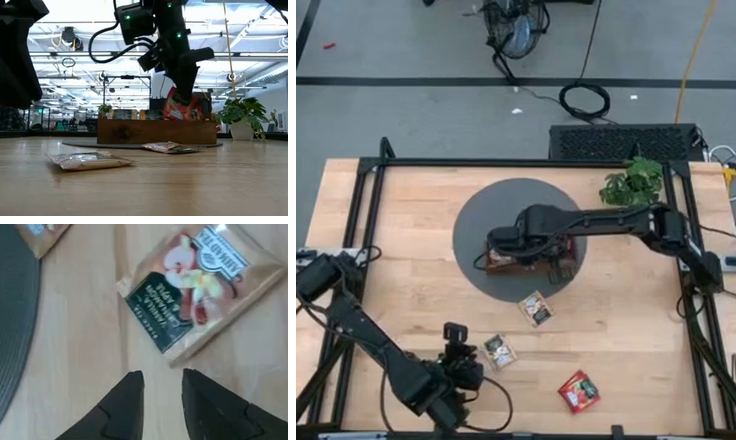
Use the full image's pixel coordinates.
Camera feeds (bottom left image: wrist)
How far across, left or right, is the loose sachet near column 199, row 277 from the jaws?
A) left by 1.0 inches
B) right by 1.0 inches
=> B
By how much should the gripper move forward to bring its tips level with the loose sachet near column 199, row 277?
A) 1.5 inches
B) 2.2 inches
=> B
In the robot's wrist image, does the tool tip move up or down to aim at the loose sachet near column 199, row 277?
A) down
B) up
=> B
